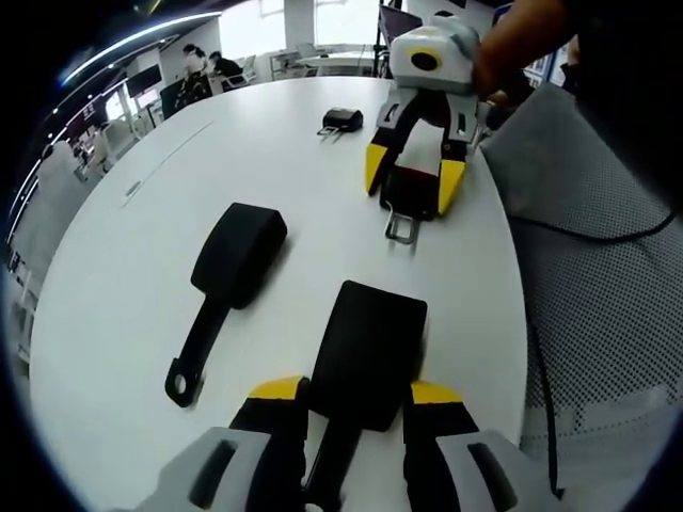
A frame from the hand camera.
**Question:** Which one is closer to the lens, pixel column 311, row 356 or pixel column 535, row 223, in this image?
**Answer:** pixel column 311, row 356

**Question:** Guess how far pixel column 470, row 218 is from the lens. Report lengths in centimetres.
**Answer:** 19.1

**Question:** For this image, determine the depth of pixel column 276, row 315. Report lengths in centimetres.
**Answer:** 14.3

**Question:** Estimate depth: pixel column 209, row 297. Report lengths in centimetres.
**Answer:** 13.3

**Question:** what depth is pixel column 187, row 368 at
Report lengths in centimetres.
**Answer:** 11.4

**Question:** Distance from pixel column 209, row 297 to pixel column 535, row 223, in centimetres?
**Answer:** 30.1

